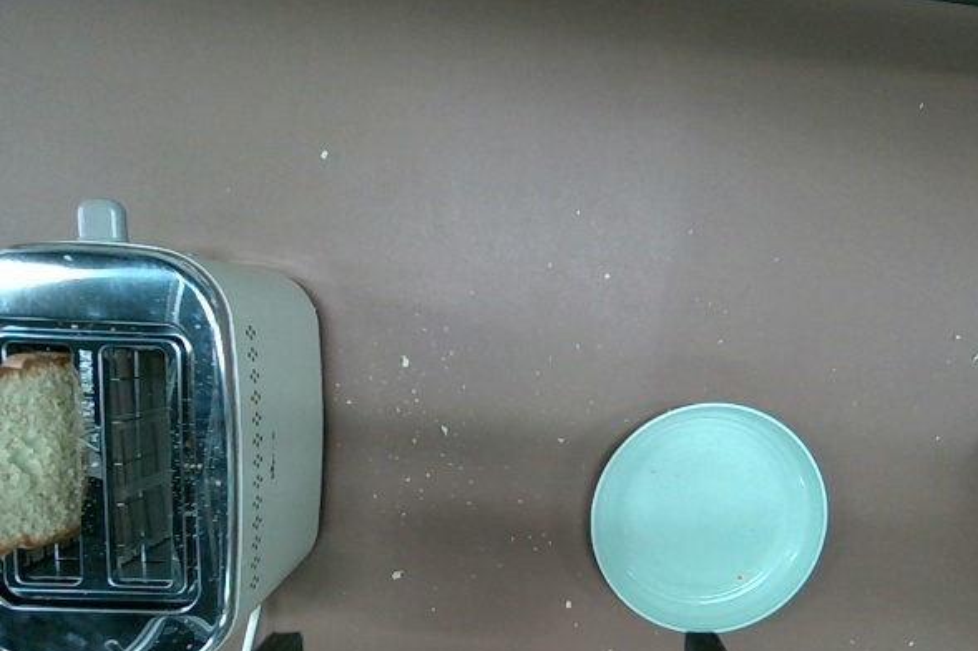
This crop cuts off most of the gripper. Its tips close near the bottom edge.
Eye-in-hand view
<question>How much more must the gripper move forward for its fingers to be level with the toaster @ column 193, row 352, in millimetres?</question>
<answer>192 millimetres.</answer>
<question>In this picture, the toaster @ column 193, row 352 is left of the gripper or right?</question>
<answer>Left.</answer>
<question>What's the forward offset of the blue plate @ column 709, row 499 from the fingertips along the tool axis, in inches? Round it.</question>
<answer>15 inches.</answer>
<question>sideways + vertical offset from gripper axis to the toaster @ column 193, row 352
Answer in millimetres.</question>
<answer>Left by 178 millimetres, then up by 73 millimetres.</answer>
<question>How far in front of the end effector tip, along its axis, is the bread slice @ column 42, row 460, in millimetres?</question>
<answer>191 millimetres.</answer>
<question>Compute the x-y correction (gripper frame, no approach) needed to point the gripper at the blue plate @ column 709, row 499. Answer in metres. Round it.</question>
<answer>Right by 0.16 metres, then down by 0.05 metres.</answer>
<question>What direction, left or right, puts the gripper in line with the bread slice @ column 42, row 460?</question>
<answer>Left.</answer>
